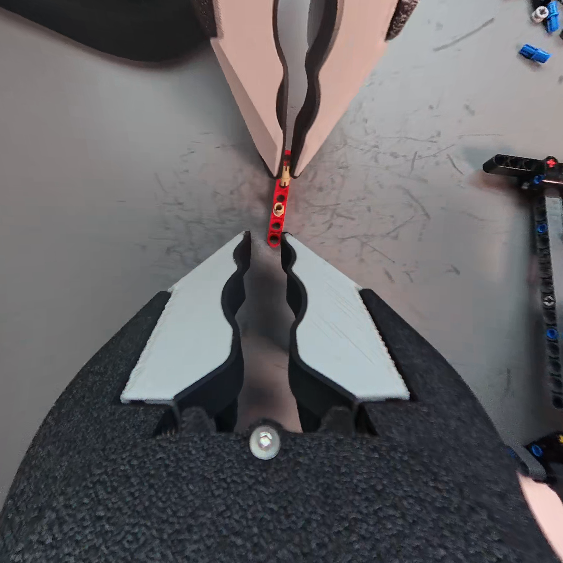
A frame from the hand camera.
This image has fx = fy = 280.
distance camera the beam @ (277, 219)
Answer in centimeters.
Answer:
roughly 15.1 cm
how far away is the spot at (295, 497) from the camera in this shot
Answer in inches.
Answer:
roughly 1.9 in
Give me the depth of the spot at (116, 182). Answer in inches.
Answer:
roughly 5.9 in
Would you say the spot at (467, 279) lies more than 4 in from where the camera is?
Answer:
yes
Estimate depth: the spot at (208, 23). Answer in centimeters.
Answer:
roughly 8.2 cm
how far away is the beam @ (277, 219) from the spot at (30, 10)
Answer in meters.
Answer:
roughly 0.183 m
